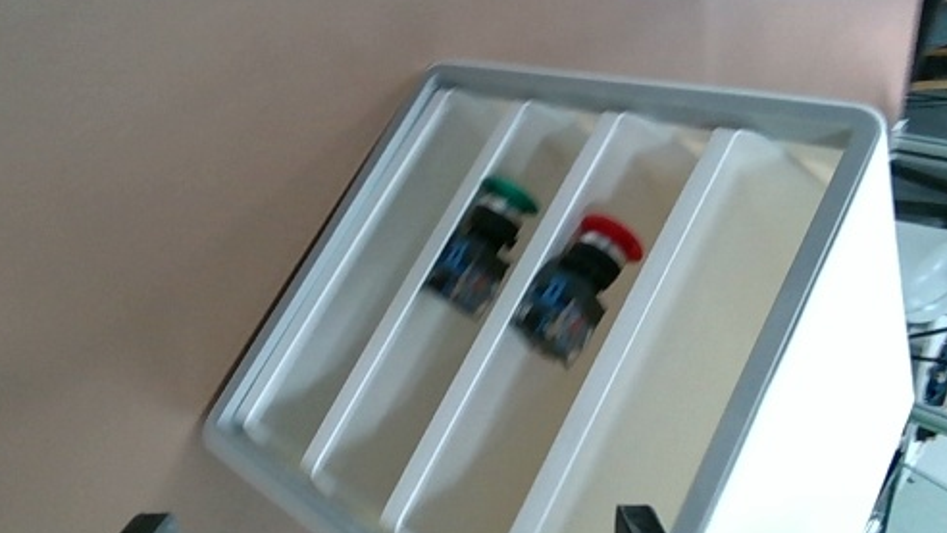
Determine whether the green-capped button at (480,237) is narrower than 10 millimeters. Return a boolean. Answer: false
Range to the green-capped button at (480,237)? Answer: approx. 426 millimeters
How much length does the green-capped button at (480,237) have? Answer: approx. 76 millimeters
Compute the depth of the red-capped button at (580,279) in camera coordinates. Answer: approx. 386 millimeters
